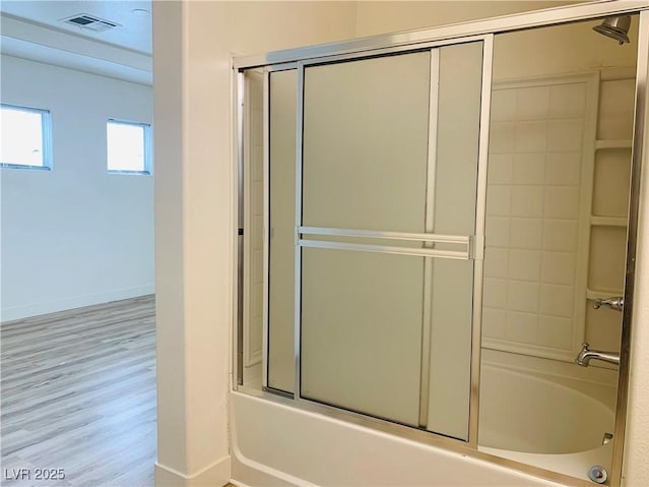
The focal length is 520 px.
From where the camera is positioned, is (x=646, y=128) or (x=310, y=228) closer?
(x=646, y=128)

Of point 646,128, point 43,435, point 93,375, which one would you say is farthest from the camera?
point 93,375

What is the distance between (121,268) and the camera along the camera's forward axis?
5756 millimetres

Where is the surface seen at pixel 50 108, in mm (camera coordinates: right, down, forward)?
(-2623, -1292, 4932)

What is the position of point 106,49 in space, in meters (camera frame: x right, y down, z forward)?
(-2.00, -1.78, 4.72)

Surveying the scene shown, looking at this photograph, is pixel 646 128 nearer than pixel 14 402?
Yes

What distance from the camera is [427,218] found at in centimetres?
186

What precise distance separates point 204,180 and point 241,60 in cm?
53

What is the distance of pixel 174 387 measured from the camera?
6.85 feet

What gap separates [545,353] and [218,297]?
5.28 feet

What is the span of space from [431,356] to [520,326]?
0.95m

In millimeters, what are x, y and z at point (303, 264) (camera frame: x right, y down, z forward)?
(-89, 90, 2162)

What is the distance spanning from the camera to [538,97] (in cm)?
250

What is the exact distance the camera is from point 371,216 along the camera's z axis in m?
2.00

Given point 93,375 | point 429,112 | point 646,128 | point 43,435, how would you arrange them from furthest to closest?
point 93,375 > point 43,435 > point 429,112 > point 646,128

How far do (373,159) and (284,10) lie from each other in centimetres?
95

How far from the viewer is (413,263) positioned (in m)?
1.91

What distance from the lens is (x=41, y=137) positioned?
500cm

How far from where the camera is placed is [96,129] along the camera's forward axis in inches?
212

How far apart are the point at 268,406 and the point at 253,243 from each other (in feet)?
2.30

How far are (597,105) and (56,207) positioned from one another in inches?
187

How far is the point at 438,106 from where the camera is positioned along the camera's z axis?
5.93 feet
